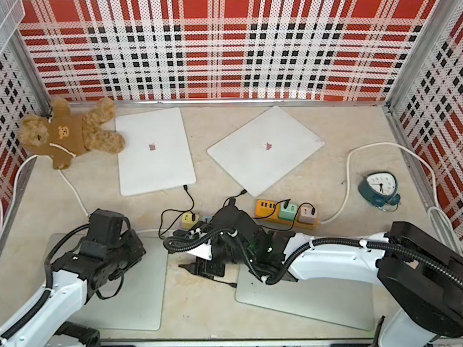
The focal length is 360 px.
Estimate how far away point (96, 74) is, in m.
1.197
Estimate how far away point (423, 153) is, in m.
1.119
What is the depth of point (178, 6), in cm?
100.8
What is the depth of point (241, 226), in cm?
65.1
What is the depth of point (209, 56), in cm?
114.9
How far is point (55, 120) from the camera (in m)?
1.053
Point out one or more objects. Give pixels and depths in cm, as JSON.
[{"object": "brown teddy bear", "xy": [62, 135], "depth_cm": 104.7}]
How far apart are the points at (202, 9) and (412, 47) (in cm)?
64.8
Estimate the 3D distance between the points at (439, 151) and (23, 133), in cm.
119.4
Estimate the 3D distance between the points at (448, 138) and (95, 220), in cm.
94.5
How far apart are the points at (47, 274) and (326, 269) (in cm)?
43.4
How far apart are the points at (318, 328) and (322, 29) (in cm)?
79.6
